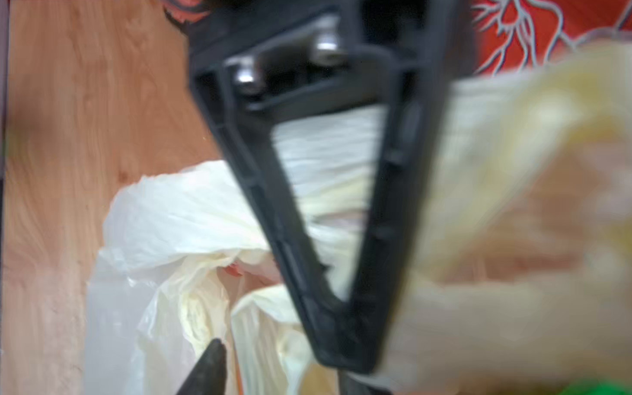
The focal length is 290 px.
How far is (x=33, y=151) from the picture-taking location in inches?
11.96

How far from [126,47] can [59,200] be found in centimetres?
25.0

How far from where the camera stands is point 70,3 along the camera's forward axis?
1.370 ft

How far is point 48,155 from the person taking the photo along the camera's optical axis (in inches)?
12.10

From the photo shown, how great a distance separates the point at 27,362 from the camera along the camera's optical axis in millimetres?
229

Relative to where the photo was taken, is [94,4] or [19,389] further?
[94,4]

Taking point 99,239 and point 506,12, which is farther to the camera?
point 506,12

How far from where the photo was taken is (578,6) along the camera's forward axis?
0.45 metres

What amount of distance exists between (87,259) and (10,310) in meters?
0.07

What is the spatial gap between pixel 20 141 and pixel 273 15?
42.0 centimetres

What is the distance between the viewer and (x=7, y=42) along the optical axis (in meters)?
0.35

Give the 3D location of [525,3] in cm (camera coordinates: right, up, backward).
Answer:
(32.8, 28.8, -49.3)

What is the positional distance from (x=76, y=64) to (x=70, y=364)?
36.6cm

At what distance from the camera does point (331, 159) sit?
75 millimetres

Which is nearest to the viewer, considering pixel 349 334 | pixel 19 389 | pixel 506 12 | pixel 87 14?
pixel 349 334

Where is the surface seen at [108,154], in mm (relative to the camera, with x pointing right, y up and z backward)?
(-257, 50, -331)

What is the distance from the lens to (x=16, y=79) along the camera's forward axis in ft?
1.10

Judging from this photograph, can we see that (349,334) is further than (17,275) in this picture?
No

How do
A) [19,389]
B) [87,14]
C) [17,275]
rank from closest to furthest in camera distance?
[19,389] → [17,275] → [87,14]

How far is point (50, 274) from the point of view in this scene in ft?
0.85

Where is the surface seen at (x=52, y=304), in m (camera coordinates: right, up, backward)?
(-0.250, -0.095, -0.251)

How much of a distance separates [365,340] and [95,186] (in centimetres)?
36.2

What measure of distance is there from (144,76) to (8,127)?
173 mm
